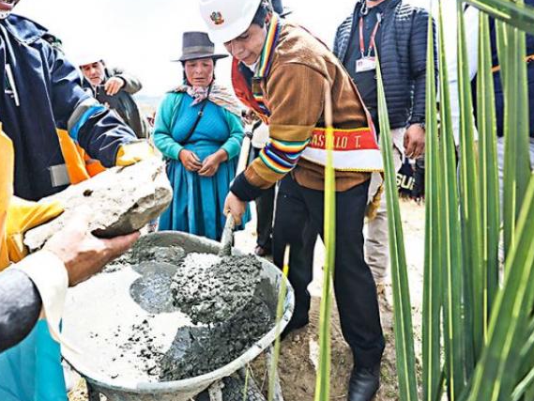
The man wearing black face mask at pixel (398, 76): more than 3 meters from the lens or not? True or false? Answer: False.
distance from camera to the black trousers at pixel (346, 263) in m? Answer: 1.4 meters.
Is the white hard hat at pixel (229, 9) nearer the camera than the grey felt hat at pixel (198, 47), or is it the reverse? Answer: The white hard hat.
